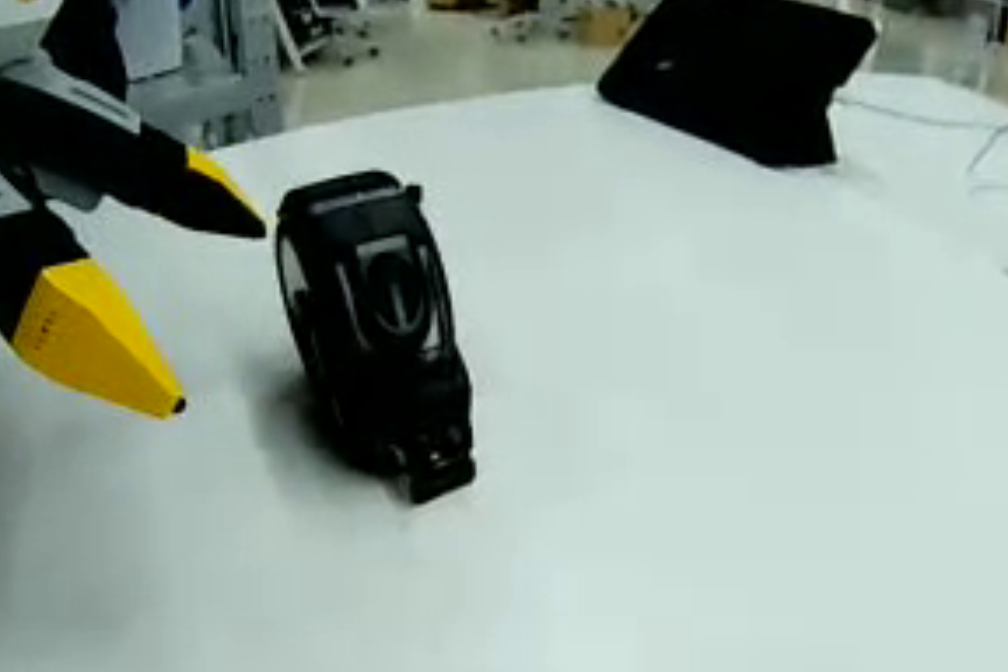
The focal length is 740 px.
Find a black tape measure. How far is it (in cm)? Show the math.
Position in the image: (358, 257)
Edges: (336, 178), (417, 501)
Size in pixels = sqrt((417 - 336)^2 + (501 - 178)^2) = 333 px
Physical size: about 10.9 cm
Depth = focal length * physical size / size in pixels = 740 * 10.9 / 333 = 24.2 cm
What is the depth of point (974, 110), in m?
0.779
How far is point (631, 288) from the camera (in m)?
0.353
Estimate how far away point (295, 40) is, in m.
3.700
